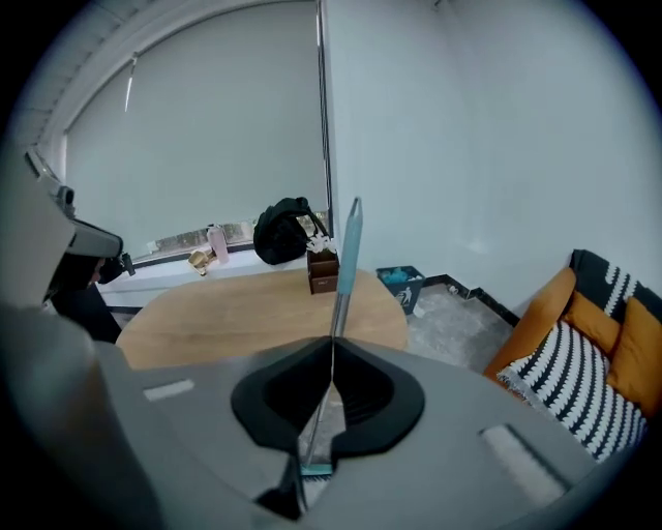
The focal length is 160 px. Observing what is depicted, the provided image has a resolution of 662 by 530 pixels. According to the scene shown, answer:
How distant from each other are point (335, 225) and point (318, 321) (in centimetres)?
74.1

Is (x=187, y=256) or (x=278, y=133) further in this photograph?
(x=187, y=256)

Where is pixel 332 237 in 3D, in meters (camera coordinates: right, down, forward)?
(0.001, -0.190, 1.182)

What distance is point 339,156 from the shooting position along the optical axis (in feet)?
2.38

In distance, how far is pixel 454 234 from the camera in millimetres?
1014

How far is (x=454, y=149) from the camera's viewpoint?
748 mm

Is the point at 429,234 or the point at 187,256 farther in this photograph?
the point at 187,256

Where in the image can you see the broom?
[348,248]

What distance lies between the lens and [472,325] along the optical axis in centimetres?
77.3

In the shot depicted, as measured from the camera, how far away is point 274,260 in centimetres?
85.8

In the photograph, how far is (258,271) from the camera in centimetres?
91.6

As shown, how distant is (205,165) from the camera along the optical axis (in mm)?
786

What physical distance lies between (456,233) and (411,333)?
33.00 inches

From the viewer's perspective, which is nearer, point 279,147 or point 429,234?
point 279,147

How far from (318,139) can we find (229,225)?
0.94m

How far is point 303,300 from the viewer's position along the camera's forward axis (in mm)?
465

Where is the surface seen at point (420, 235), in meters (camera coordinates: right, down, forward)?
(0.601, -0.184, 0.976)

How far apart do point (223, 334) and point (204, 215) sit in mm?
1023
